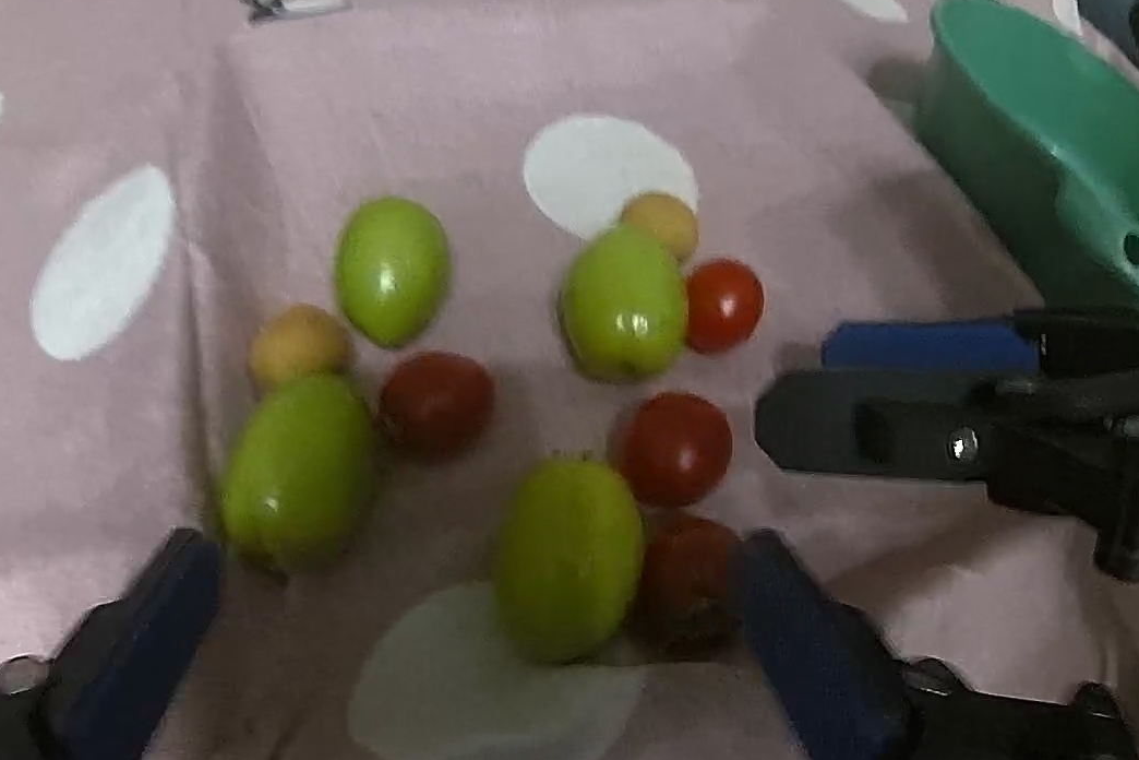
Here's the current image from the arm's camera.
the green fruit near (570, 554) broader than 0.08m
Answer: nope
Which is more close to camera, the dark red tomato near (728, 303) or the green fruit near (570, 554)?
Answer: green fruit
